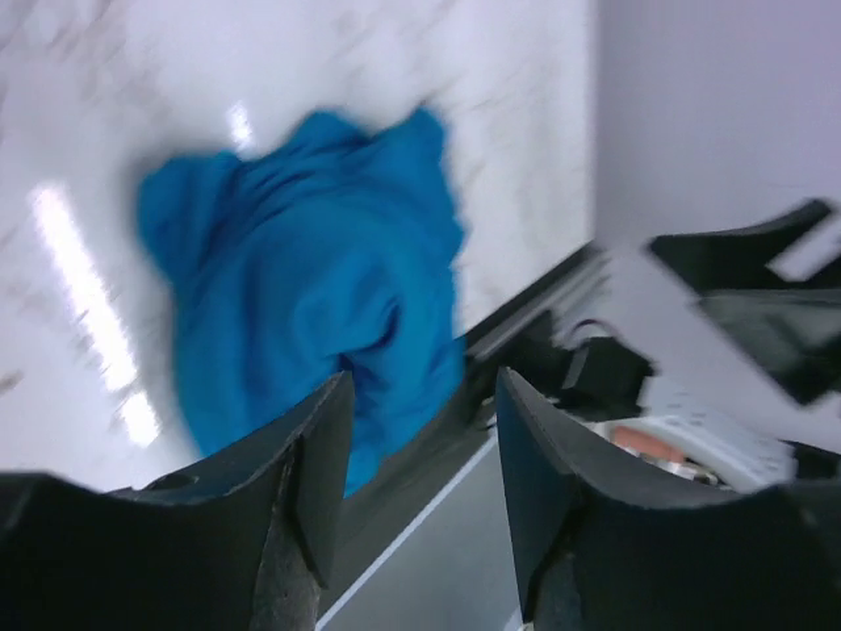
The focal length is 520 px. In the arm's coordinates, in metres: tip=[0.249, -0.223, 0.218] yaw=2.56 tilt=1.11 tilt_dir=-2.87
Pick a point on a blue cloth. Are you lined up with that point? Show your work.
Blue cloth: at (305, 255)
Spot straight below the gripper: (120, 322)
Offset right in the image ≈ 0.055 m
Offset up in the image ≈ 0.035 m
Image right, in the arm's axes = (cos(yaw), sin(yaw)) = (cos(2.56), sin(2.56)) = (-0.836, 0.549)
Image up, in the arm's axes = (-sin(yaw), cos(yaw)) = (-0.549, -0.836)
Move = offset right × image right + offset up × image up = 0.055 × (-0.836, 0.549) + 0.035 × (-0.549, -0.836) = (-0.065, 0.001) m
Target = tip + move = (0.249, -0.223) + (-0.065, 0.001) = (0.184, -0.222) m
Length of the move = √((-0.065)² + 0.001²) = 0.065 m
Lined up (within 0.02 m)? 0.065 ≥ 0.02, so no
